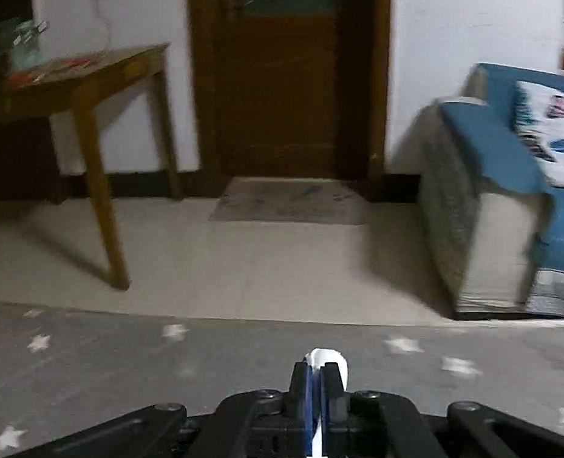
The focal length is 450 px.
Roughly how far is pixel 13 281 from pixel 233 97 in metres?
1.315

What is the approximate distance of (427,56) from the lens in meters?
1.722

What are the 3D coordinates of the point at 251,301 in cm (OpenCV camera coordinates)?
(-10.3, 24.0, 149.7)

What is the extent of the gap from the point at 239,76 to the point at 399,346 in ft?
6.349

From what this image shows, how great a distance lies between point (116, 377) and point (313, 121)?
76.30 inches

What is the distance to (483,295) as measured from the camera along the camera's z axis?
123.7cm

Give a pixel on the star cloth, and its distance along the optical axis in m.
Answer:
[71, 366], 0.346 m

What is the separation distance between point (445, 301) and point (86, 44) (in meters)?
1.895

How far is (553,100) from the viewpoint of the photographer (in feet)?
4.914

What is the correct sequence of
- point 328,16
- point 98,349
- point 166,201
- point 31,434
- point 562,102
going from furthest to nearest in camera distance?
1. point 166,201
2. point 328,16
3. point 562,102
4. point 98,349
5. point 31,434

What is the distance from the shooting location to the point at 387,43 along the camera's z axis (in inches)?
67.12

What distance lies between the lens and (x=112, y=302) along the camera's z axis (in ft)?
5.001

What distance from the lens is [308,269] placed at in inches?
64.15

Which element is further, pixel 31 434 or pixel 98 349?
pixel 98 349

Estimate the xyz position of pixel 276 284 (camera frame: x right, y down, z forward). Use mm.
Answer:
(-20, 193, 1562)

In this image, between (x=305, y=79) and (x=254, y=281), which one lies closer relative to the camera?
(x=254, y=281)

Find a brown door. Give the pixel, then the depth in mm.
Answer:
(289, 14), 1938 mm

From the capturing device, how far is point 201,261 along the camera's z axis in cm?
170.5

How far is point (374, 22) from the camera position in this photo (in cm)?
169.6

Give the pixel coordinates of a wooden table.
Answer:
(71, 87)
